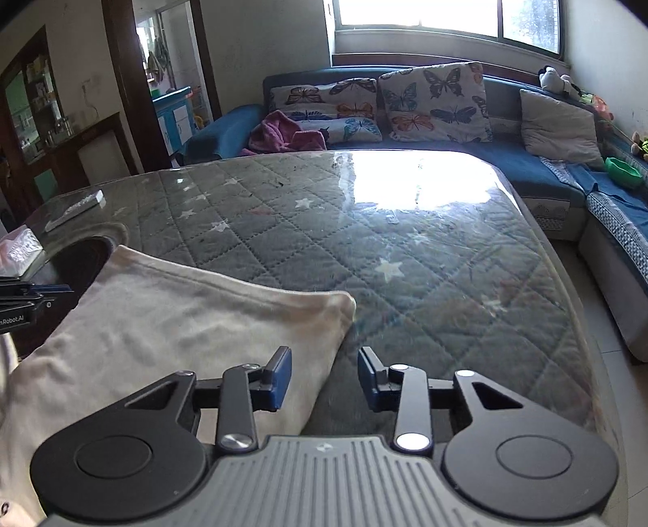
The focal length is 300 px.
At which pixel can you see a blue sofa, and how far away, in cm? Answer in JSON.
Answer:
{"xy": [547, 170], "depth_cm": 108.7}

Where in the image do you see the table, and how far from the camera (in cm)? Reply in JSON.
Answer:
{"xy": [405, 251], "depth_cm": 25.7}

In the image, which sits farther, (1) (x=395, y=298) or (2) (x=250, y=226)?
(2) (x=250, y=226)

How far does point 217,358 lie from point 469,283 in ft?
0.65

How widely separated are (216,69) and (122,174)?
127.0 cm

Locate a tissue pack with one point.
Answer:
[20,249]

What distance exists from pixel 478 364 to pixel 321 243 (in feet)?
0.56

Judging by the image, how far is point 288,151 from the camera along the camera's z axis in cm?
122.8

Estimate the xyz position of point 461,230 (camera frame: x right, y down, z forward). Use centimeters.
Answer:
(13.5, -5.0, 27.2)

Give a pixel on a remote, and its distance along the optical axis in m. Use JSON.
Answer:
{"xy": [77, 211], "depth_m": 0.445}

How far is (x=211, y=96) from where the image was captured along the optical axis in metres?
1.66

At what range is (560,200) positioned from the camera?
0.99m

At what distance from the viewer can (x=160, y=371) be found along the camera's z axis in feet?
0.61

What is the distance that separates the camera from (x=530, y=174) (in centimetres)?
106.3

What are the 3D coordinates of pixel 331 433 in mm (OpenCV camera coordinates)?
(4, 85, 153)

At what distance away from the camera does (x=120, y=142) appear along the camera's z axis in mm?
1870

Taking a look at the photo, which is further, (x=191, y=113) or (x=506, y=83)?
(x=191, y=113)

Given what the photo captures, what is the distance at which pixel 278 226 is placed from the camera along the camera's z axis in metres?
0.31

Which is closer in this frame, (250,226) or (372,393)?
(372,393)

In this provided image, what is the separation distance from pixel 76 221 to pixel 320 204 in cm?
48.4

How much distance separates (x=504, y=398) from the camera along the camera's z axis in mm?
70
